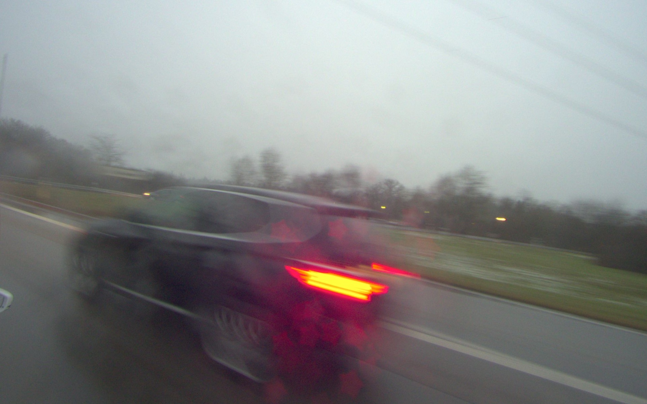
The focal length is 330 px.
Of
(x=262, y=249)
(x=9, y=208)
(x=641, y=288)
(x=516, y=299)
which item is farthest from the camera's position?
(x=641, y=288)

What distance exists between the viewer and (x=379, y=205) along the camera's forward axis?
5723 centimetres

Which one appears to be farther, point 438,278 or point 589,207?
point 589,207

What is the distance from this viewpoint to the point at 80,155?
1326cm

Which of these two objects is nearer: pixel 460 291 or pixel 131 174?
pixel 460 291

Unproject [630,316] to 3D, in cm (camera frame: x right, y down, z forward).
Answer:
(806, 267, 875)

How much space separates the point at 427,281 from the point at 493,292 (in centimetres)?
186

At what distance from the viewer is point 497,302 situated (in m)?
8.24

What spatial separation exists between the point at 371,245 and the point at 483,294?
843cm

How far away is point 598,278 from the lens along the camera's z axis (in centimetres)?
2407

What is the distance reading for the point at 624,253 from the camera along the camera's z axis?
33287 mm

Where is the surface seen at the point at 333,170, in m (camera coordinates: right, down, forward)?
(1.92, -8.52, 73.41)

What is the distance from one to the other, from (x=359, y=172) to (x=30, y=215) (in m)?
45.9

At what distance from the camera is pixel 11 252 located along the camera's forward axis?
6.28 metres

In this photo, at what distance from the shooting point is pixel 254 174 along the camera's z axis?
53.3m

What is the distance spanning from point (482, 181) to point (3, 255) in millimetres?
57205

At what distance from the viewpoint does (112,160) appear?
13911mm

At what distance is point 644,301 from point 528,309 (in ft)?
67.4

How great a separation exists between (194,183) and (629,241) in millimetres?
41134

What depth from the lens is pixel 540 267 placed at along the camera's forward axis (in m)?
26.0

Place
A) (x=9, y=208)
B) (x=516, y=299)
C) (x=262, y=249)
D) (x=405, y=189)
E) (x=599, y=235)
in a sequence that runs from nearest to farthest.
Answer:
(x=262, y=249), (x=516, y=299), (x=9, y=208), (x=599, y=235), (x=405, y=189)

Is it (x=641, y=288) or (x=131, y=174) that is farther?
(x=641, y=288)

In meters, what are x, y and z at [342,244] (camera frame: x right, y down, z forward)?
(0.13, 0.24, 2.49)
